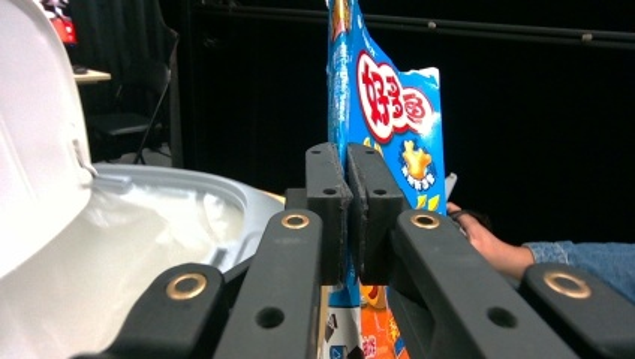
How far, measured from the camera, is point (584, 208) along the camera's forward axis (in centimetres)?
97.0

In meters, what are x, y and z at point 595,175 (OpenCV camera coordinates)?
(0.804, -0.012, 0.933)

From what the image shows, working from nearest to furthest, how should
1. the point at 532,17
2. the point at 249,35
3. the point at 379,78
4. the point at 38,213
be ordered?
the point at 379,78, the point at 38,213, the point at 532,17, the point at 249,35

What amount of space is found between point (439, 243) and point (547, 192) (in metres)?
1.152

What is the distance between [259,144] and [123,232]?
4.185 feet

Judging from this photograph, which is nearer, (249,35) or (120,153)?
(249,35)

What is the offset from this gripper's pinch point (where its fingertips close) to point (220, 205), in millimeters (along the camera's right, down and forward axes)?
(-81, 17, 127)

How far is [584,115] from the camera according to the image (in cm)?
89.9

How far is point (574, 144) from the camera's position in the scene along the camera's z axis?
0.929m

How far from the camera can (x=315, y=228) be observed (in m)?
0.073

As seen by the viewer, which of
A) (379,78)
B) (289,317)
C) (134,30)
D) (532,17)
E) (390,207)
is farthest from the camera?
(134,30)

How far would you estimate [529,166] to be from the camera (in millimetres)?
994

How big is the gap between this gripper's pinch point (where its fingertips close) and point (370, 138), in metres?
0.043

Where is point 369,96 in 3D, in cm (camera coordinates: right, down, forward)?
(2.3, -3.7, 14.6)

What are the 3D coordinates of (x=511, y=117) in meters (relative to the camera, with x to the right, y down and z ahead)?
(0.583, -0.188, 0.972)

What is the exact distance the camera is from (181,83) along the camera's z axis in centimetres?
147.8

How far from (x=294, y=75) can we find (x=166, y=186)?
1150 mm

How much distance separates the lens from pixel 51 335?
21.6cm

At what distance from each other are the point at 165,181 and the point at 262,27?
122.9cm

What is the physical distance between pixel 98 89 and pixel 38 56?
226.7 centimetres

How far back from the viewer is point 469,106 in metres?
1.011

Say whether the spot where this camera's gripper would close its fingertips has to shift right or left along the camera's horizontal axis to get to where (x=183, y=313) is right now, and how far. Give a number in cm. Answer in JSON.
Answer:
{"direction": "left", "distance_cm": 3.2}

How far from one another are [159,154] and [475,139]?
194.7 centimetres

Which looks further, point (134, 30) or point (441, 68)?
point (134, 30)

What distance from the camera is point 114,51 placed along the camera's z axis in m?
2.046

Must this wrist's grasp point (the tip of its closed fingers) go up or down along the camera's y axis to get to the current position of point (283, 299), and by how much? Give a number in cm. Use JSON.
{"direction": "down", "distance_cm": 1.8}

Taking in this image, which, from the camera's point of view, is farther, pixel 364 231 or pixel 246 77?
pixel 246 77
